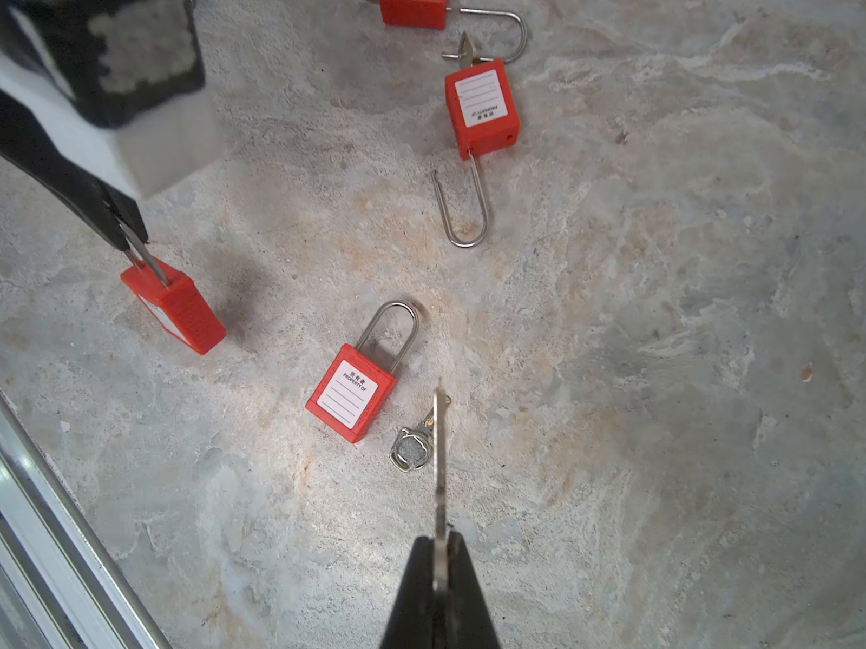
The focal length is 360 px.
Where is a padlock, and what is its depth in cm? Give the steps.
Pixel: (356, 386)
Edges: (340, 348), (395, 383)
Size in the image = sqrt((395 - 340)^2 + (383 - 348)^2) = 65 px
Real size: about 4.0 cm
Depth = focal length * real size / size in the image = 360 * 4.0 / 65 = 22.2 cm
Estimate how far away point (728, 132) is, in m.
0.237
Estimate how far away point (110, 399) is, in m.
0.261
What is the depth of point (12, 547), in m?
0.257
